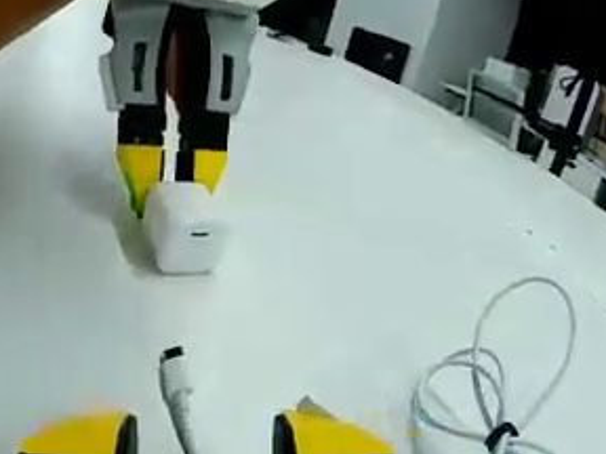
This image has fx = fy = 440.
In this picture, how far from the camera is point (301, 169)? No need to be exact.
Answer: 16 inches
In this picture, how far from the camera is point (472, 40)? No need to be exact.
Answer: 114 inches
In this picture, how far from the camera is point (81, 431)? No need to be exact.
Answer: 3 inches
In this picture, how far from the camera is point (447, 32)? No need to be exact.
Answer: 107 inches
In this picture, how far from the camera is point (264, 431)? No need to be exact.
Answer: 6 inches
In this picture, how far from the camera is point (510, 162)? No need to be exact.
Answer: 35 inches
